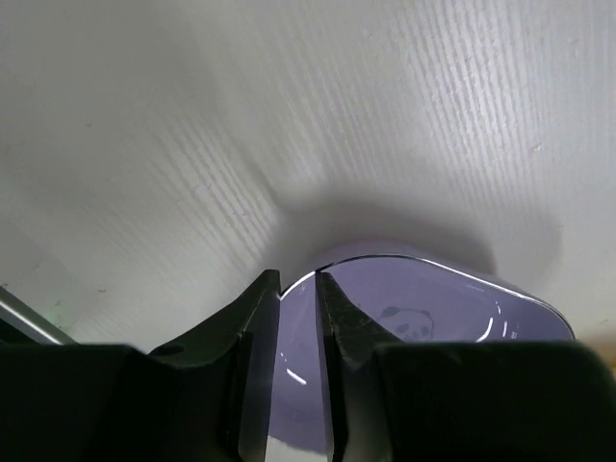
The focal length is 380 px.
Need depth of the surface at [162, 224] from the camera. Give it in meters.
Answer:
0.166
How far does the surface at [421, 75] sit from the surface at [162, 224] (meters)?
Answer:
0.122
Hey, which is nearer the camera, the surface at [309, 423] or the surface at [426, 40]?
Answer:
surface at [426, 40]
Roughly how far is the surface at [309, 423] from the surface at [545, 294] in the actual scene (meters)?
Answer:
0.157
